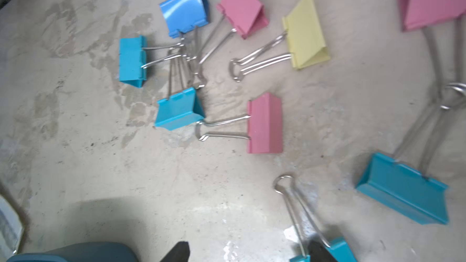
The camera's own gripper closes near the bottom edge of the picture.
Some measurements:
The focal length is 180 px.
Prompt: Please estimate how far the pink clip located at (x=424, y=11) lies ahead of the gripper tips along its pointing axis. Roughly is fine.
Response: Around 4 inches to go.

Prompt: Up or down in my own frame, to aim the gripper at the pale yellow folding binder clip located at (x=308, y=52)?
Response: Move up.

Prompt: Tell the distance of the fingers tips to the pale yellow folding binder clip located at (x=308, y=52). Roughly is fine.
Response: About 6 inches straight-line.

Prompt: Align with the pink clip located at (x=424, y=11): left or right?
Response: Pretty sure it's right.

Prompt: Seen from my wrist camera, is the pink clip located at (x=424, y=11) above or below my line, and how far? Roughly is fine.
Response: Roughly 5 inches up.

